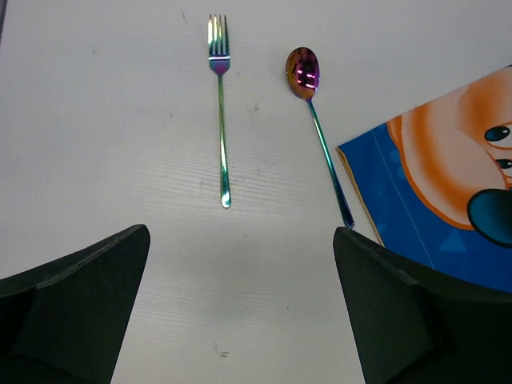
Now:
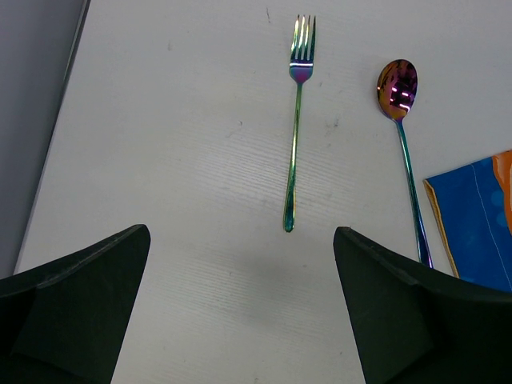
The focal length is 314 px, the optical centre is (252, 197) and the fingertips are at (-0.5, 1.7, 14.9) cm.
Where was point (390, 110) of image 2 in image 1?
[300, 90]
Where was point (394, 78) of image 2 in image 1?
[298, 63]
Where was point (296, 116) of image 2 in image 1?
[220, 105]
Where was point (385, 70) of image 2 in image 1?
[290, 57]
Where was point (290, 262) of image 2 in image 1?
[231, 235]
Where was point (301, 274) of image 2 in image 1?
[243, 245]
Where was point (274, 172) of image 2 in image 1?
[207, 156]
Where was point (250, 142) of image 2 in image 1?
[181, 131]
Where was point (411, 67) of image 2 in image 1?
[310, 52]
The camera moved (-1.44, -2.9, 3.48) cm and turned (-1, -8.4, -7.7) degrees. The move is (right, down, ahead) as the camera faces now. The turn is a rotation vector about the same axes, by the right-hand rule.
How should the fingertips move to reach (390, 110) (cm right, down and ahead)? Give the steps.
In image 1: (300, 90)
Lens distortion: small, but there's too little parallax to triangulate reliably
Depth ~ 29.8 cm
Right of the camera ~ 13.2 cm
Down from the camera ~ -8.4 cm
Offset = (right, down, depth) - fingertips = (13.2, -8.4, 29.8) - (-0.5, 1.7, 14.9) = (13.7, -10.1, 14.9) cm
Is that point where the fingertips would close? no
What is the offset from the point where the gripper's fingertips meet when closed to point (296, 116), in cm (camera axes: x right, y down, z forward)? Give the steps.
In image 1: (220, 105)
Lens distortion: small
Corrected for the turn = (220, 105) rotated by (1, 8.4, 7.7) degrees = (279, 99)
Parallax in x = 279 - 296 = -17 px
Pixels from centre = 279 - 252 = 27 px
Depth = (focal length * move right - pixels from centre * move ahead) / parallax = (314 * (-1.44) - 27 * 3.48) / (-17) = (-452.16 - 93.96) / (-17) = -546.12 / (-17) = 32.1 cm
Right of the camera = (x - centre x) * depth / focal length = (296 - 252) * 32.1 / 314 = 4.5 cm
Down from the camera = (y - centre y) * depth / focal length = (116 - 197) * 32.1 / 314 = -8.3 cm
Offset = (right, down, depth) - fingertips = (4.5, -8.3, 32.1) - (-0.5, 1.7, 14.9) = (5.0, -10.0, 17.2) cm
Is that point where the fingertips would close? no
